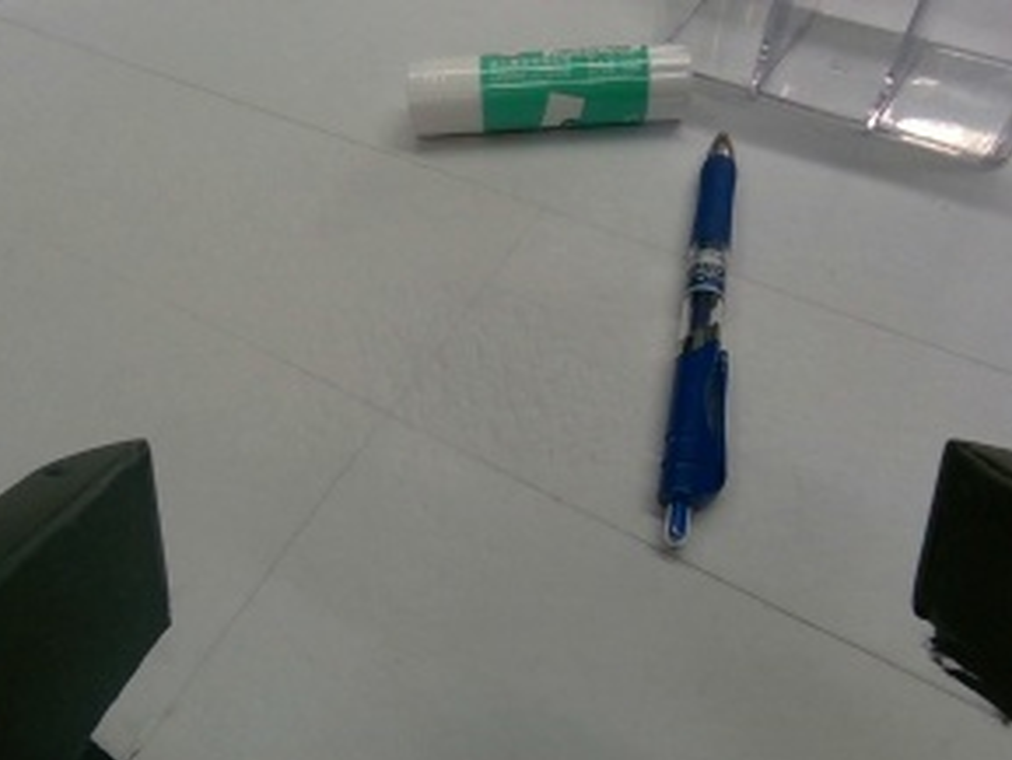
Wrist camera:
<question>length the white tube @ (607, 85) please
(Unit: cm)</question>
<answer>Around 9.5 centimetres</answer>
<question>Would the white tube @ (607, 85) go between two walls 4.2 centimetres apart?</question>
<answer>Yes</answer>
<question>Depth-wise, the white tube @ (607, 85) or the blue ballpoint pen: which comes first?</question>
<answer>The blue ballpoint pen</answer>
